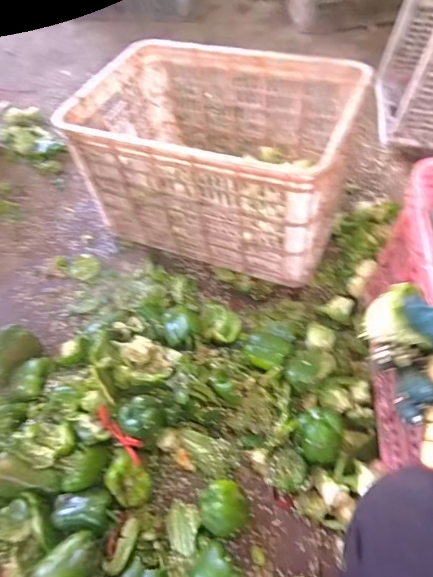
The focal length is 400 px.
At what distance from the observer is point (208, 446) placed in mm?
657

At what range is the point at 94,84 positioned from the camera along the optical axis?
0.827m

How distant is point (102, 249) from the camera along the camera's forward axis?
3.091 ft

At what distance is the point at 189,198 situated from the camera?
741 millimetres

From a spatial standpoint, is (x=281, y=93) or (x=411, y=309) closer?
(x=411, y=309)

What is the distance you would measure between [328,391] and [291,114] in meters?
0.603

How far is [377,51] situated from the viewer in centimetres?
144.7

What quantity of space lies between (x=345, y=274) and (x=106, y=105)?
24.70 inches

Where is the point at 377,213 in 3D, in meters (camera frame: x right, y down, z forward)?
(0.381, -0.176, 0.941)

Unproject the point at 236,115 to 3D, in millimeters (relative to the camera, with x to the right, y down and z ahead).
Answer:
(48, -411, 952)

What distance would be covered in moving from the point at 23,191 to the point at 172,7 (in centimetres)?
100.3

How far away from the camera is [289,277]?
0.803m

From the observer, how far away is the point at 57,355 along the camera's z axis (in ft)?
2.580

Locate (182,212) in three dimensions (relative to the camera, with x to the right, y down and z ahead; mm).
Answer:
(-67, -150, 790)

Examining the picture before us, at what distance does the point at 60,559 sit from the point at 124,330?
0.372 m

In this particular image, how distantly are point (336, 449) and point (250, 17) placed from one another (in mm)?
1649

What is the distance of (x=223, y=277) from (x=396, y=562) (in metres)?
0.644

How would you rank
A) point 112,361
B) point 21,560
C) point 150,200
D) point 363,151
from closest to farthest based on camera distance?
1. point 21,560
2. point 112,361
3. point 150,200
4. point 363,151

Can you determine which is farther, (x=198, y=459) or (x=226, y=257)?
(x=226, y=257)

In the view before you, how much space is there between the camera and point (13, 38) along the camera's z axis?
4.822ft

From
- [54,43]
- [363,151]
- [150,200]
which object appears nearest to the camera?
[150,200]

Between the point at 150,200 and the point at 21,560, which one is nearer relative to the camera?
the point at 21,560

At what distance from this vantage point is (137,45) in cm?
88.3
